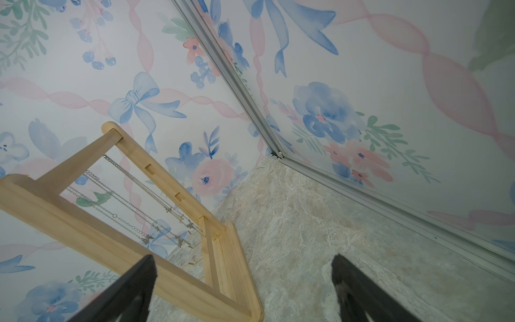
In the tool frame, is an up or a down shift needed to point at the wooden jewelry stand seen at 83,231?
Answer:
For pointing at the wooden jewelry stand seen at 83,231, the required vertical shift in gripper coordinates is down.
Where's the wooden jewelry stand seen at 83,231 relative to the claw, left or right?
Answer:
With the gripper as reference, the wooden jewelry stand seen at 83,231 sits to the left.
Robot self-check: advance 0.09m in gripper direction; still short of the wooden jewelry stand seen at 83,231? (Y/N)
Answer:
N
